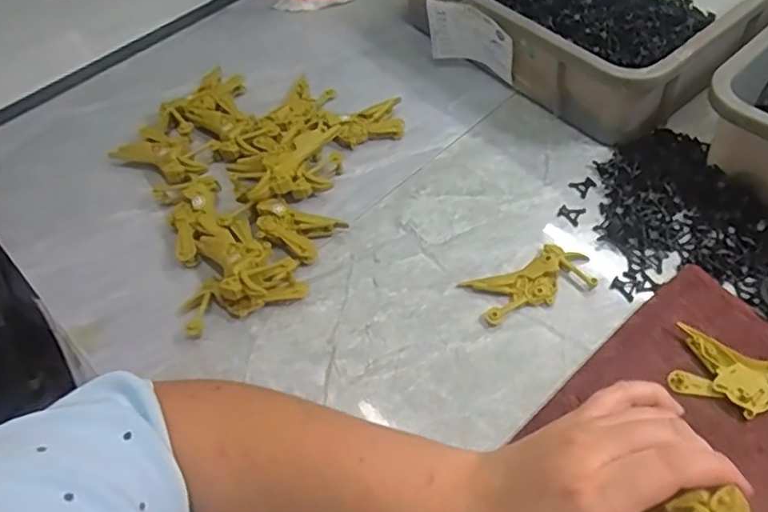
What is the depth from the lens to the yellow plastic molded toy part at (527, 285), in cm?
49.7
